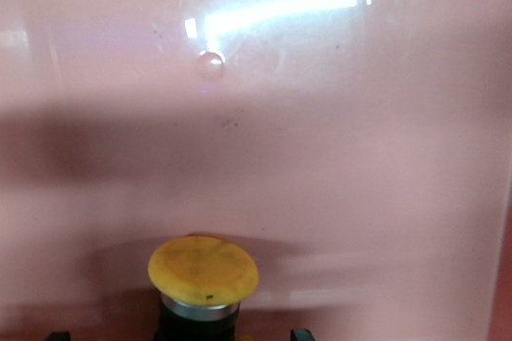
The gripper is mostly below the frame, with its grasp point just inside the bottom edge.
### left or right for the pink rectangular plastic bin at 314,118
Right

